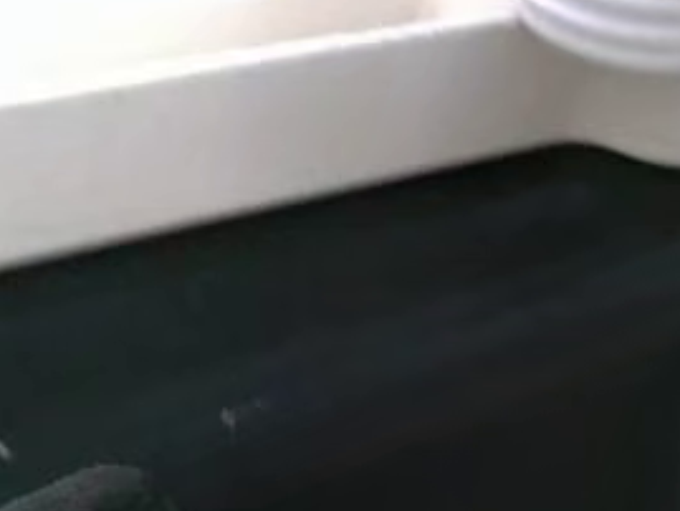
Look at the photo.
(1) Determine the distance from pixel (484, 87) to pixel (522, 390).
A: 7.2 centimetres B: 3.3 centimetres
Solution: A
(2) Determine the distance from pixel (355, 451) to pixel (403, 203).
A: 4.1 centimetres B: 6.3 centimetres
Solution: B
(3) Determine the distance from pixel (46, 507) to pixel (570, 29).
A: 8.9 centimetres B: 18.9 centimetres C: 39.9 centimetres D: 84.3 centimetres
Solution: B
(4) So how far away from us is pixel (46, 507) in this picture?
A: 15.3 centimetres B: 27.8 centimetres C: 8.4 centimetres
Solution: C
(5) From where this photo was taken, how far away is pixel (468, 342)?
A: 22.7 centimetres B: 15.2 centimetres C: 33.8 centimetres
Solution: A
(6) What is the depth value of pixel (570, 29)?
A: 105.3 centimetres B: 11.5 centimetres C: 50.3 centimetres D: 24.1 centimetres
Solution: D
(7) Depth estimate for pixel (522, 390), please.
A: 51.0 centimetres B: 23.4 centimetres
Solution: B
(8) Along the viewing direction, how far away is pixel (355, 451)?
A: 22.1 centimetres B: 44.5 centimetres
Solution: A
